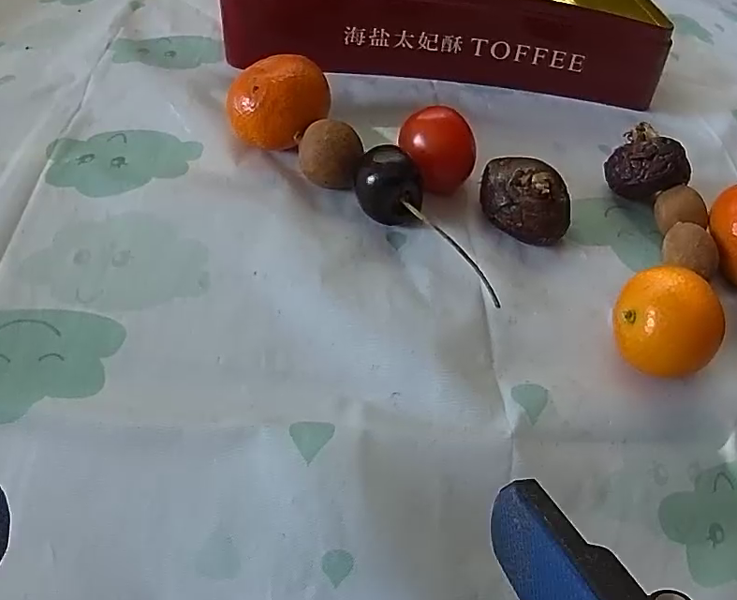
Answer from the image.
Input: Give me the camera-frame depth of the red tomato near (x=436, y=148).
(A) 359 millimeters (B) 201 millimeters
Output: (B)
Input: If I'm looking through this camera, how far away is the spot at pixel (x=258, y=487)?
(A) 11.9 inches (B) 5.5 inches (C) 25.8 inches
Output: (B)
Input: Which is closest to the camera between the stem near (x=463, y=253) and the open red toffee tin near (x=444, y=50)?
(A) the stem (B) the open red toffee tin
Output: (A)
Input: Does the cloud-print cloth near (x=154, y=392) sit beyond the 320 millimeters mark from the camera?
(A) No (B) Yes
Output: (A)
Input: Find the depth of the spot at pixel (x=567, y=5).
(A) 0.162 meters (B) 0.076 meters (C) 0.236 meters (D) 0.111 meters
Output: (C)
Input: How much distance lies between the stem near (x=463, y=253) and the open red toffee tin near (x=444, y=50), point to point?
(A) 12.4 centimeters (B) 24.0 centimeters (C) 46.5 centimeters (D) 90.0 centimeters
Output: (A)
